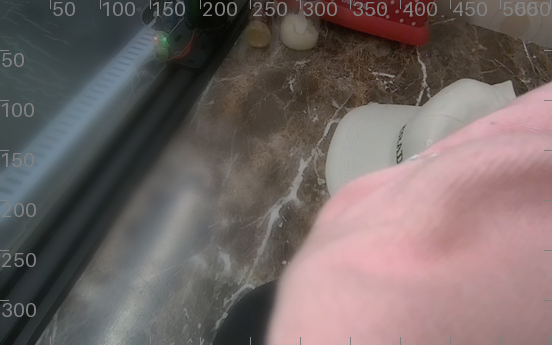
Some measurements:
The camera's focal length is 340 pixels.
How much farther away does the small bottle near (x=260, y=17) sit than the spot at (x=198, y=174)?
0.102 m
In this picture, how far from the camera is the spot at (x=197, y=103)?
0.461 m
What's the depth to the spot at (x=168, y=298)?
0.341 m
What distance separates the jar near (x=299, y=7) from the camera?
0.472 m
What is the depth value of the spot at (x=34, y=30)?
0.505 m
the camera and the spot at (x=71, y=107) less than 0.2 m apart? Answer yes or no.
no
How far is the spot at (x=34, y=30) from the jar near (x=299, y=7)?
0.379 m
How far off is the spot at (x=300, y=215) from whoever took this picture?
0.388 m
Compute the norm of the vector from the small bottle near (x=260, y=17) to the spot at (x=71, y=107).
0.278 m
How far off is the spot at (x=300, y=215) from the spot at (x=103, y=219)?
0.205 m
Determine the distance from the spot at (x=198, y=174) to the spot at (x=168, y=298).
0.126 m
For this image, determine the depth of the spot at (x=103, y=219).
0.377 m
